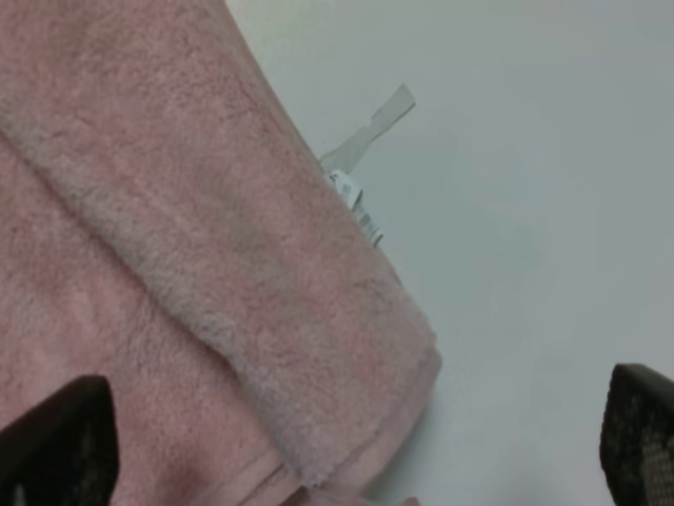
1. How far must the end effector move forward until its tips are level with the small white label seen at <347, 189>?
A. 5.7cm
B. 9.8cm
B
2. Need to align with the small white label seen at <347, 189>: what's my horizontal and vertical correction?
Left by 0.0cm; up by 1.7cm
